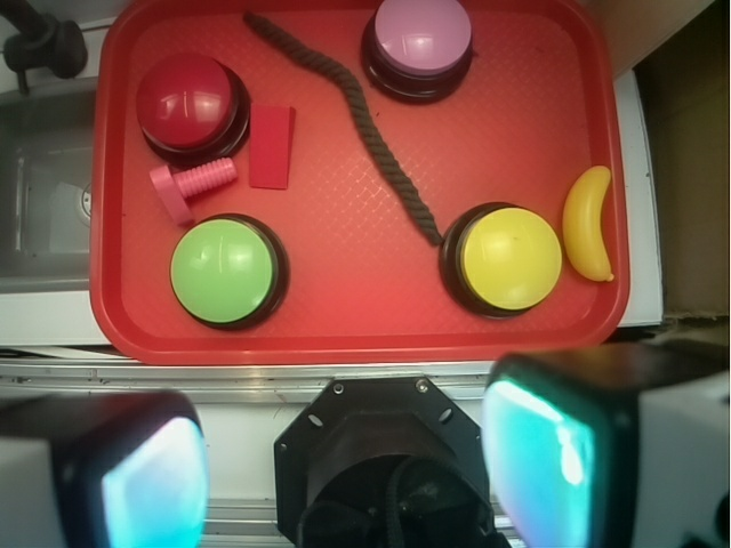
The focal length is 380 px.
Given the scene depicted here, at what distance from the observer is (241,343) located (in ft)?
0.936

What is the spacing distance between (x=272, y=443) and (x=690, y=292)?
35.6cm

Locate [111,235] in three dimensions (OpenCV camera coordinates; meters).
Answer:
(-0.181, -0.034, 0.282)

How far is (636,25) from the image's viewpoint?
0.833 feet

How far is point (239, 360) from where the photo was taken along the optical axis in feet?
0.915

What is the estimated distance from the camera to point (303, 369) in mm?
285

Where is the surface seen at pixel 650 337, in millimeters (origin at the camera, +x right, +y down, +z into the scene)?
(254, 48, 297)

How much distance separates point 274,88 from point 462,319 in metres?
0.234

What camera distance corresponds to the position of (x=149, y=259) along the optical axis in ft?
0.946

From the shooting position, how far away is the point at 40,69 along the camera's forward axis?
0.294 meters

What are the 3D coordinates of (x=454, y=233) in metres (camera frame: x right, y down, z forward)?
(0.079, -0.034, 0.277)

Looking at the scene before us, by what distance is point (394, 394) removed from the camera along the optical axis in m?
0.268

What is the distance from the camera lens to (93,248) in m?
0.277

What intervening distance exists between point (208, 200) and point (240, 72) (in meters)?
0.107

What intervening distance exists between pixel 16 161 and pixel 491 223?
0.386 metres

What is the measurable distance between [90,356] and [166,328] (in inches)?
2.59

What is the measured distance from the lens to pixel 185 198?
279mm

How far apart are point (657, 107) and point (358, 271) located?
298 mm
